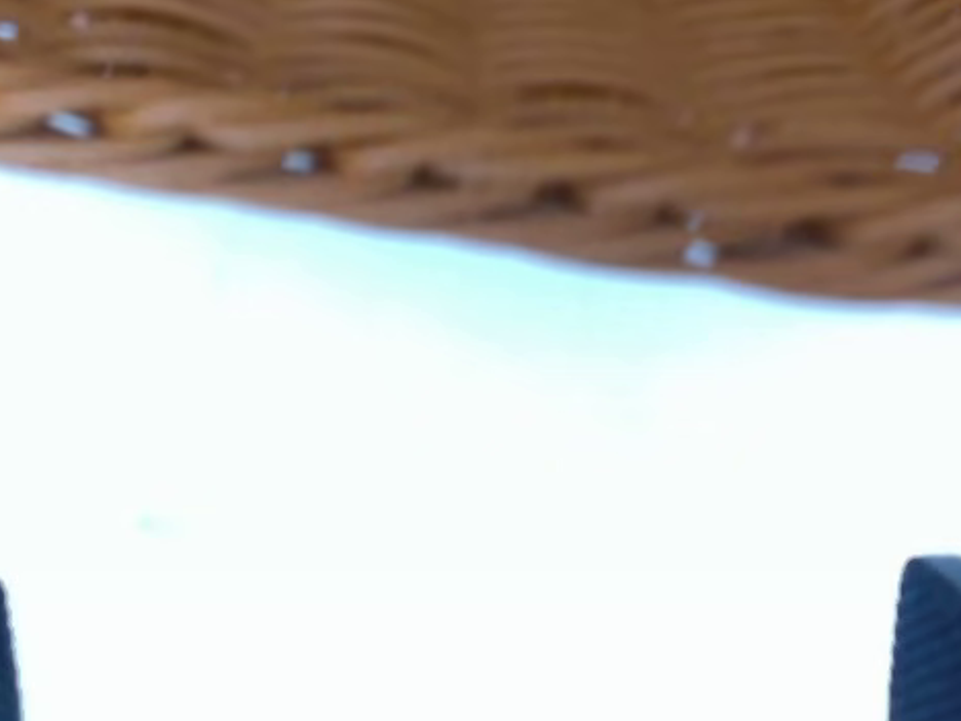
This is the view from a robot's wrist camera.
The orange basket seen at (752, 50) — left of the gripper or not? True or false?
Answer:
false
Quick check: fingertips to the orange basket, along the approach axis, how far?
Answer:
~0.082 metres
To point my fingers straight at the orange basket, up or down in my image?
Answer:
up
